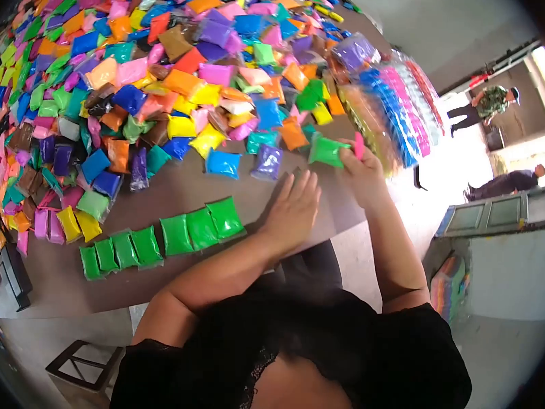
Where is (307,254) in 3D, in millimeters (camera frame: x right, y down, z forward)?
(96, 139, 563)

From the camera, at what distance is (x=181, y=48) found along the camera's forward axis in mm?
286

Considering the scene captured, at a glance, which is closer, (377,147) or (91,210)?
(91,210)

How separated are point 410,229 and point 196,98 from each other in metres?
1.81

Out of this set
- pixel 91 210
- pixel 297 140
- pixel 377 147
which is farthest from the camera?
pixel 377 147

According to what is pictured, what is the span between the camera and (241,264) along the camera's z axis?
33.4 centimetres

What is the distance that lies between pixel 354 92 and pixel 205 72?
351 mm

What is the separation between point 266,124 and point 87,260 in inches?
17.69

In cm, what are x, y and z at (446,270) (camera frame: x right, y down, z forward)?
(162.3, 62.1, 136.8)

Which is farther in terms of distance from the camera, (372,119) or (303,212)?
(372,119)

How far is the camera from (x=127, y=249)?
304 millimetres

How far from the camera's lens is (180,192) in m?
0.36

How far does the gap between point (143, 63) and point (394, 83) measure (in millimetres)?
583

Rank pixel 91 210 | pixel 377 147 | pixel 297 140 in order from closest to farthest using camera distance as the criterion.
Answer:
pixel 91 210
pixel 297 140
pixel 377 147

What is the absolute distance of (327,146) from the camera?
333mm

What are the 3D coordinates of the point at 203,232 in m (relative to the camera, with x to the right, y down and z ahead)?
(-0.122, 0.050, 0.358)

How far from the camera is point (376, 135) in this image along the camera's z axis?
0.46m

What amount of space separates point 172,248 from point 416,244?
5.934 feet

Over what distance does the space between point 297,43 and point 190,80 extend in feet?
0.97

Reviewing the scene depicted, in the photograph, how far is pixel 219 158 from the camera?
377 mm

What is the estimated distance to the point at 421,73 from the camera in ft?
1.46

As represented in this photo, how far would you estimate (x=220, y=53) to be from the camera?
30.9 cm
